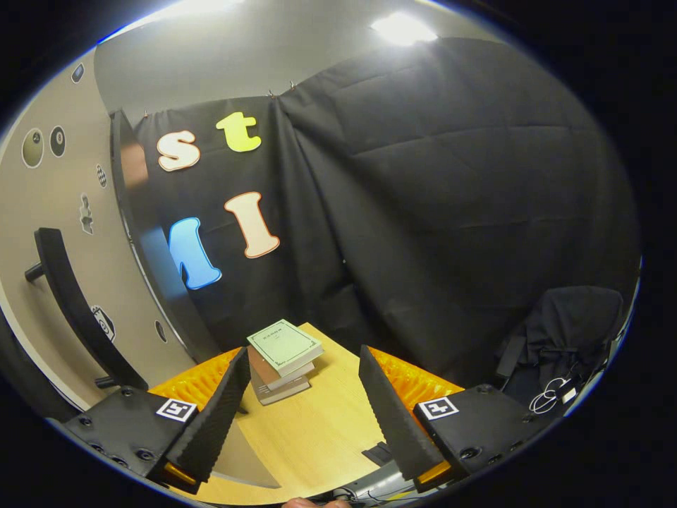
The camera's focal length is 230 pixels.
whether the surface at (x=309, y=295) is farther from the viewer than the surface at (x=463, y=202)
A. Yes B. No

A.

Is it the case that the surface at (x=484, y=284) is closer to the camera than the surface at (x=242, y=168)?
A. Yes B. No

A.

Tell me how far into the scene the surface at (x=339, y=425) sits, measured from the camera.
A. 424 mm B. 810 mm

A.

